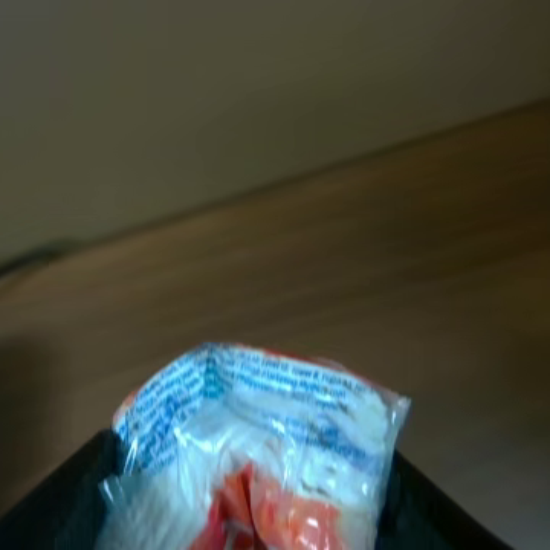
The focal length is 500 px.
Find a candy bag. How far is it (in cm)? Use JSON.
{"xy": [246, 448], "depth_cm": 8.2}
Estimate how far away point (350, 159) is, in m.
0.426
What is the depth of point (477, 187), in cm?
42.2
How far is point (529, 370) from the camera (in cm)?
33.4
